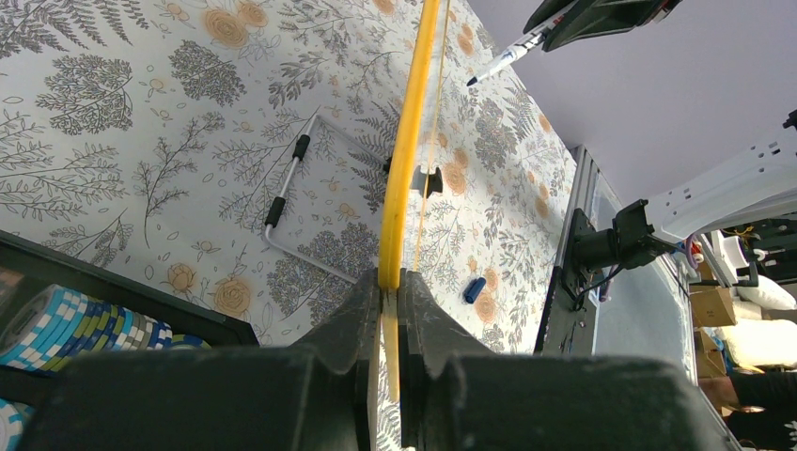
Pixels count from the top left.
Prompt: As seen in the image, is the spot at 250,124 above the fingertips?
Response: yes

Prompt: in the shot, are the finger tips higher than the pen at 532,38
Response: no

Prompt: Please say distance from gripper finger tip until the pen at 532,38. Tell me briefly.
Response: roughly 18.7 cm

